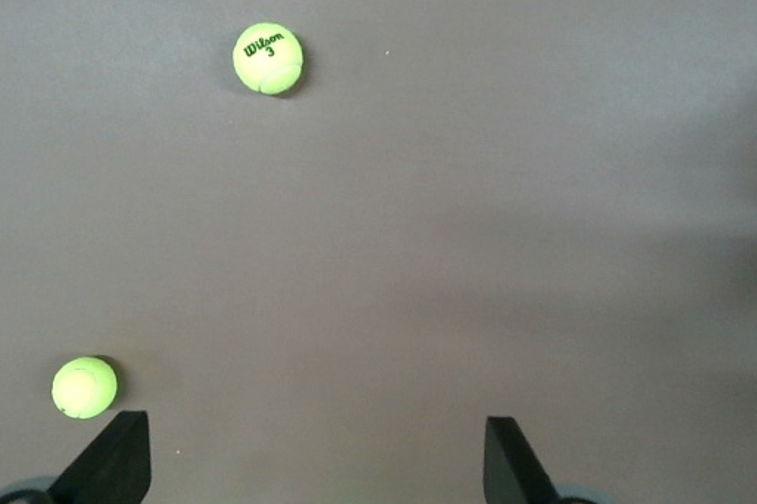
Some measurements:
What's the minimum gripper opening that fits around the ball seen at (268, 53)? about 68 mm
